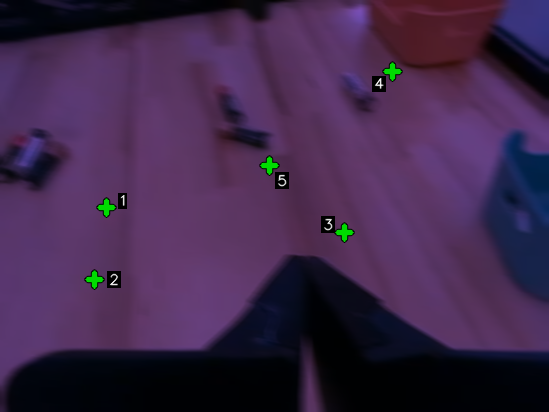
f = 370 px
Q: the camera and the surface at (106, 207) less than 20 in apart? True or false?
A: true
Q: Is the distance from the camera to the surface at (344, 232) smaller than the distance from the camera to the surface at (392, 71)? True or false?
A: true
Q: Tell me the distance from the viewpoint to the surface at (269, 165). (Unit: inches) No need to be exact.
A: 12
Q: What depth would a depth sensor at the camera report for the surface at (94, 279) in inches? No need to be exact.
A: 10
